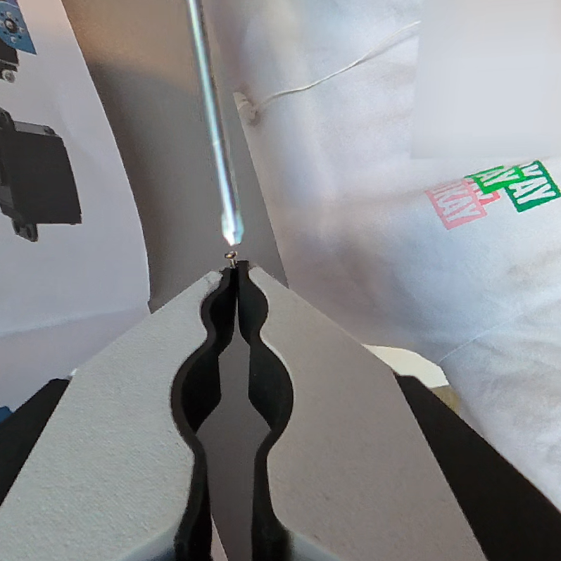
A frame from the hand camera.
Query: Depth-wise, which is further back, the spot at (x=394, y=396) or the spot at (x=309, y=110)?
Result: The spot at (x=309, y=110).
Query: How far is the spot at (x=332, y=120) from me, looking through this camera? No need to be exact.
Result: 12 inches.
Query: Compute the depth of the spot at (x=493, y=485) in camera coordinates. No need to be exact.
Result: 3 inches.
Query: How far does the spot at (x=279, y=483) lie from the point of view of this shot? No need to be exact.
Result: 3 inches.
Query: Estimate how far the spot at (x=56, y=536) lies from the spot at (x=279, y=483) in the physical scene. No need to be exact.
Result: 1 inch.
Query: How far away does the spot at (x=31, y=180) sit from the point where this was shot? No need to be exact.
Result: 5 inches.
